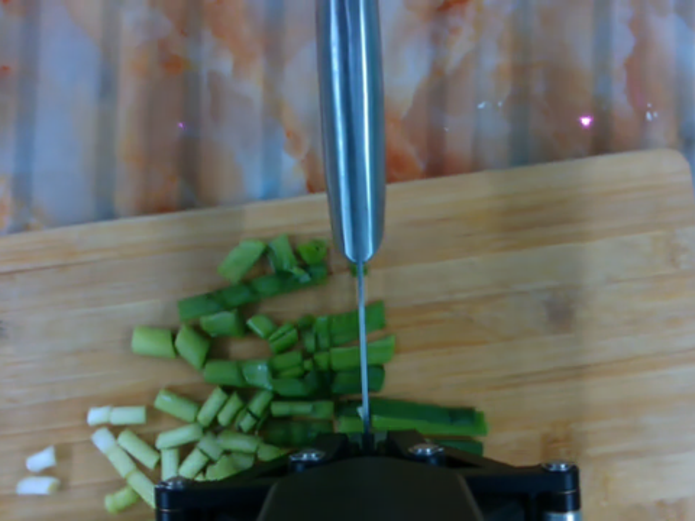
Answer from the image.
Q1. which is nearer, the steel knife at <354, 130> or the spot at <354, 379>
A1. The steel knife at <354, 130>

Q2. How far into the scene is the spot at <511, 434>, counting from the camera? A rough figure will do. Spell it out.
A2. Twenty-nine centimetres

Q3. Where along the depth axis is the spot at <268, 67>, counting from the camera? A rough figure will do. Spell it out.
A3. Thirty-three centimetres

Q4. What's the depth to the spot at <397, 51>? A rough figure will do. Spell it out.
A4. Thirty-two centimetres

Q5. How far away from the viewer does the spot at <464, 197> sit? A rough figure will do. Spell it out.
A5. Thirty centimetres

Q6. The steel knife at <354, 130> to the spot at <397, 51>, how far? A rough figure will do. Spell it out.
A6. Eighteen centimetres

